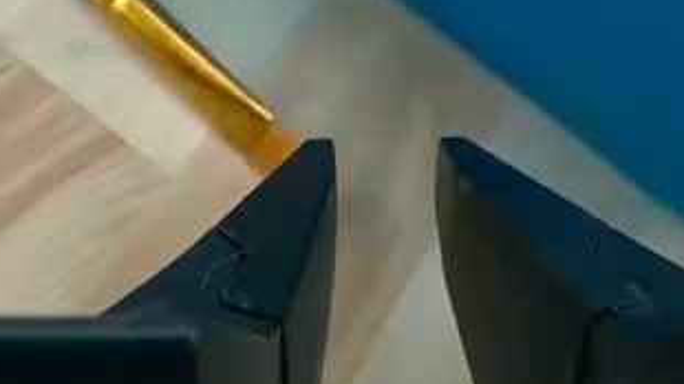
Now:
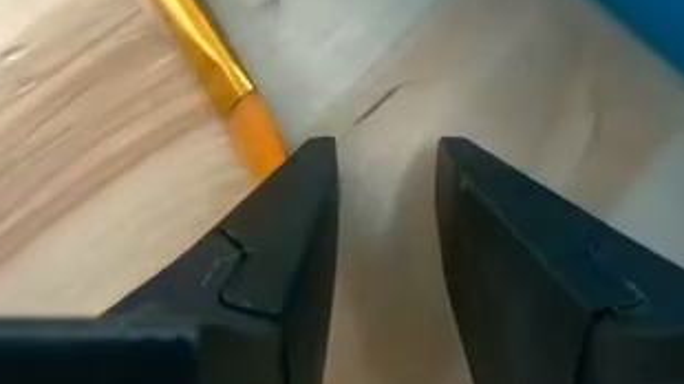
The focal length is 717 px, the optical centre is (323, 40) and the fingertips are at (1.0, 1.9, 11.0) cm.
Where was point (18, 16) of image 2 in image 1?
out of view
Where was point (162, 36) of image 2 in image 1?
[42, 82]
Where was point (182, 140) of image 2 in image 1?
[74, 176]
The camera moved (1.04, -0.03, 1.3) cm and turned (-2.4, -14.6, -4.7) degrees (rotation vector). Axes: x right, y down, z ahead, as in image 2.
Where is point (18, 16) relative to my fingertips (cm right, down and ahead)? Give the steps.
In image 1: out of view, so can't triangulate
Depth by eye ≈ 11.5 cm
Right of the camera = (x - centre x) * depth / focal length = (18 - 323) * 11.5 / 717 = -4.9 cm
Down from the camera = (y - centre y) * depth / focal length = (16 - 40) * 11.5 / 717 = -0.4 cm
From the fingertips = (right, down, depth) - fingertips = (-4.9, -0.4, 11.5) - (1.0, 1.9, 11.0) = (-5.9, -2.3, 0.5) cm
If I closed now, would that point be between the fingertips? no
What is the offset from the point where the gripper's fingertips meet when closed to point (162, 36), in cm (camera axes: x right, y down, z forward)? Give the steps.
In image 1: (42, 82)
Lens distortion: small
With the camera's turn undone = (42, 82) rotated by (2.4, 14.6, 4.7) degrees = (236, 36)
Shift in x = 236 - 162 = 74 px
Pixels from centre = 236 - 323 = -87 px
Depth = (focal length * move right - pixels from centre * move ahead) / shift = (717 * 1.04 - (-87) * 1.3) / 74 = (745.68 - (-113.1)) / 74 = 858.78 / 74 = 11.6 cm
Right of the camera = (x - centre x) * depth / focal length = (162 - 323) * 11.6 / 717 = -2.6 cm
Down from the camera = (y - centre y) * depth / focal length = (36 - 40) * 11.6 / 717 = -0.1 cm
From the fingertips = (right, down, depth) - fingertips = (-2.6, -0.1, 11.6) - (1.0, 1.9, 11.0) = (-3.6, -2.0, 0.6) cm
If I closed now, would that point be between the fingertips? maybe
